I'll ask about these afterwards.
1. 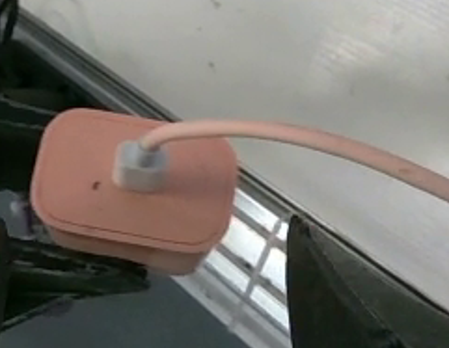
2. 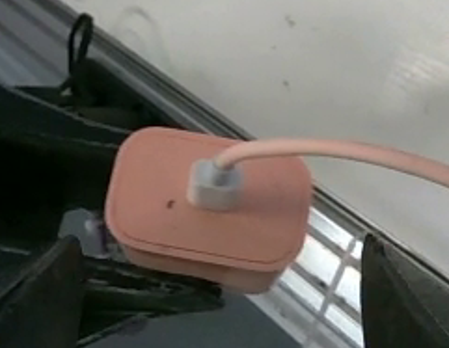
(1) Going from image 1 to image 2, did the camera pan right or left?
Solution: left
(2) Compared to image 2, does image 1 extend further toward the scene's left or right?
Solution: right
